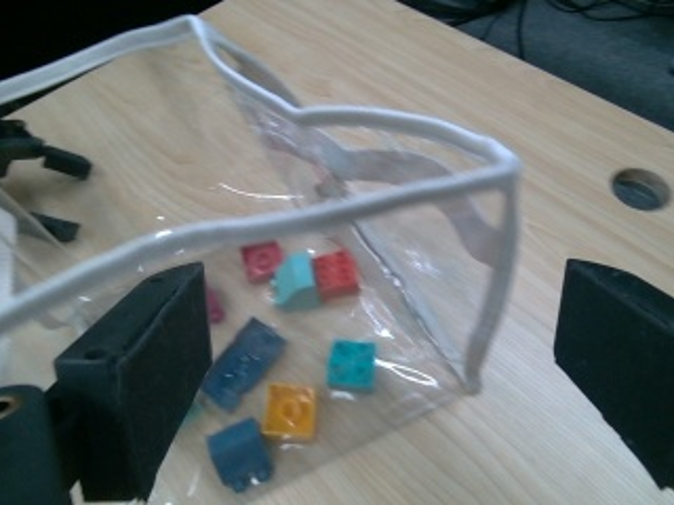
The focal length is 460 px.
Does a 51 millimeters opening suffice to grasp the blue brick at column 251, row 354 across its width? Write 1 for yes and 0 for no. -> 1
what length is the blue brick at column 251, row 354
Roughly is fine. -> 65 millimeters
